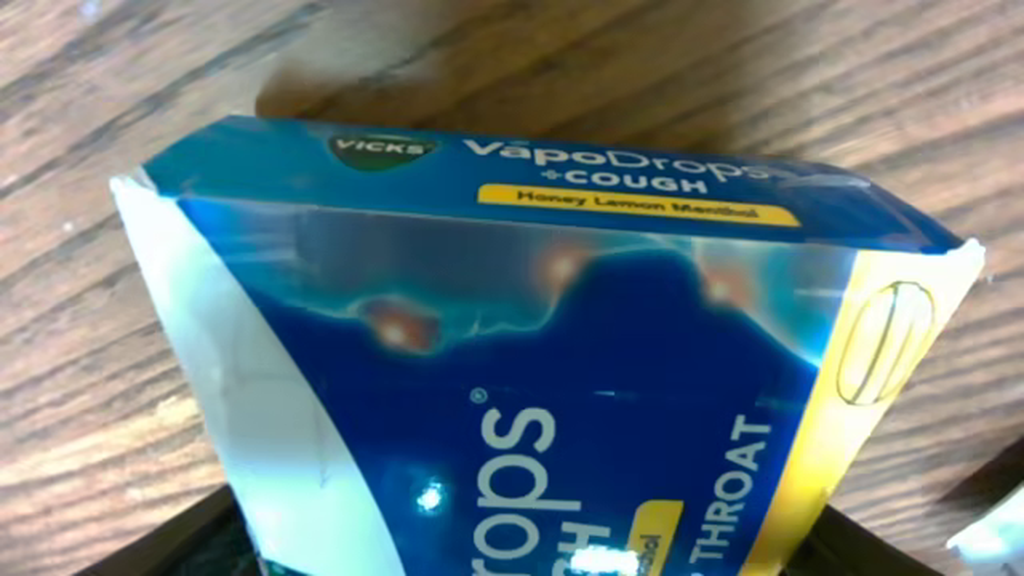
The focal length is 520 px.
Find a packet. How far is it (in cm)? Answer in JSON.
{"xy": [608, 399], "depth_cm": 5.4}
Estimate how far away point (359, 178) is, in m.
0.050
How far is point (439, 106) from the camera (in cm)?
7.1
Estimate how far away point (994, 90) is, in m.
0.071
